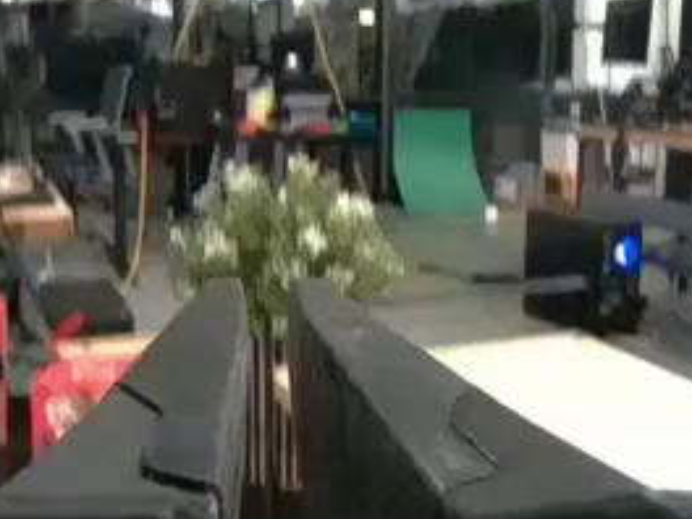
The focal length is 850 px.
Distance of the point at (326, 106) from the lens? Answer in a sentence.
Answer:
The z-distance from the camera to the point at (326, 106) is 559 cm.
Distance of the point at (161, 197) from the lens? Answer in a sentence.
Answer:
The z-distance from the camera to the point at (161, 197) is 509 cm.
Distance of the point at (205, 494) from the lens? Answer in a sentence.
Answer:
The z-distance from the camera to the point at (205, 494) is 6 cm.
